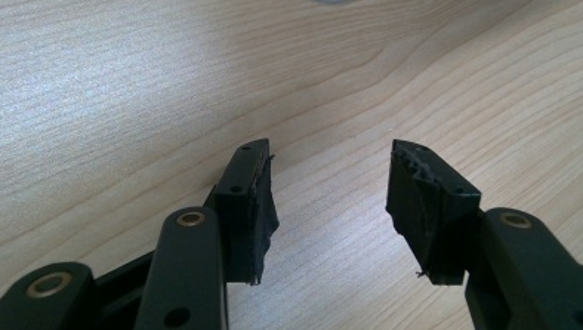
> Is pixel 14,210 less than 0.2 metres out from the lens? (yes/no)
yes
> Is pixel 381,34 less than 0.08 metres out from the lens? (yes/no)
no
> Is pixel 486,258 less than 0.2 metres out from the lens? (yes/no)
yes
> Is pixel 548,173 less than 0.35 metres out from the lens? (yes/no)
yes
> Is pixel 237,3 less than 0.2 metres out from the lens? (yes/no)
yes
> Is pixel 166,197 less than 0.05 metres out from the lens? (yes/no)
no
> Quick one: depth of pixel 199,105? In metres, please. Roughly is fine.
approx. 0.11 metres
